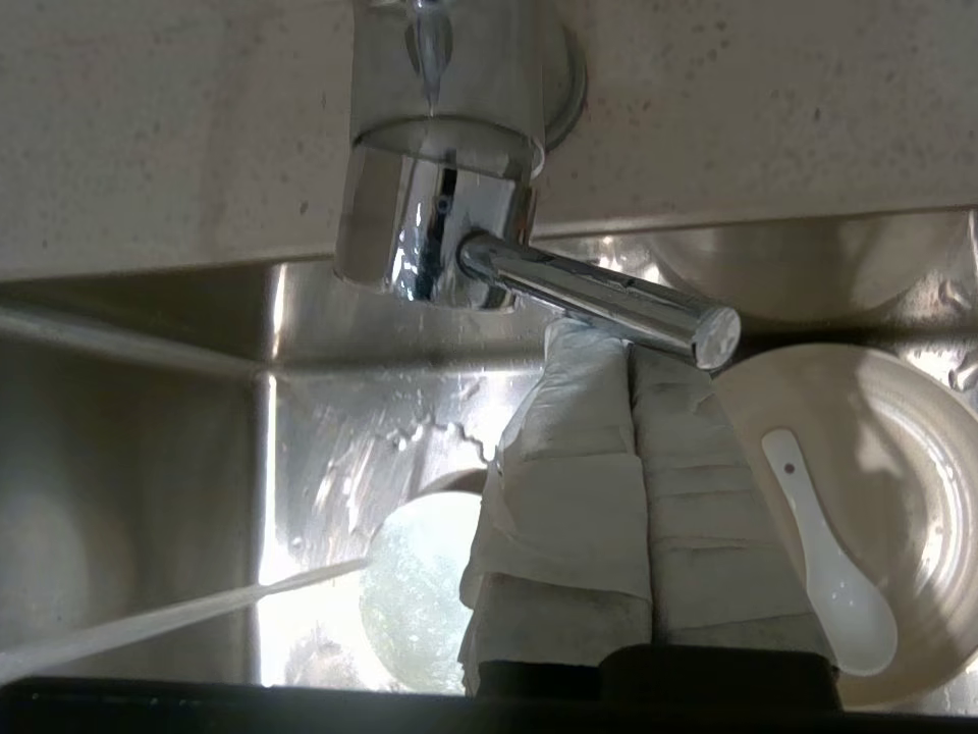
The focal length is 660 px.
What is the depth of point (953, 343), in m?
0.374
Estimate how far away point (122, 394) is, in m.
0.354
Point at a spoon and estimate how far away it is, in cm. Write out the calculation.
Position in the image: (851, 608)
Edges: (774, 431), (879, 672)
Span in pixels = √((879 − 774)² + (672 − 431)²) = 263 px
Real span ≈ 14.1 cm
Depth = focal length × real span ÷ span in pixels = 660 × 14.1 ÷ 263 = 35.4 cm
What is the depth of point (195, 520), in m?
0.411
